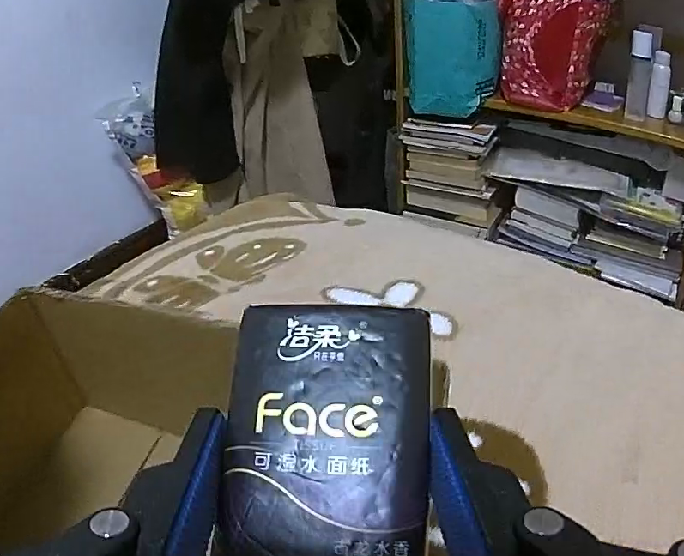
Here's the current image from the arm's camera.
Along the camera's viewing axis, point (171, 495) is 3 inches out.
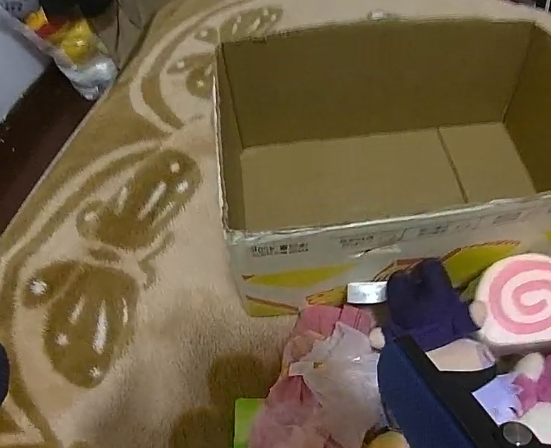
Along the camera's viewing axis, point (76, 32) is 39 inches out.
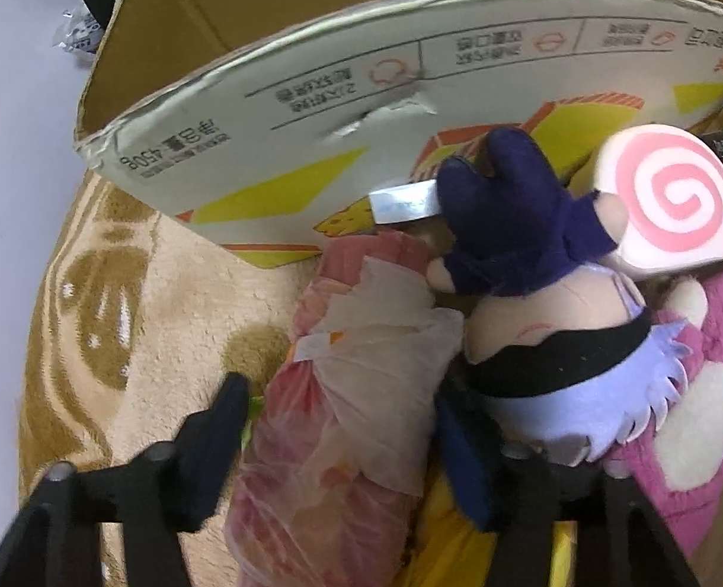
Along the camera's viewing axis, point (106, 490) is 2 inches out.
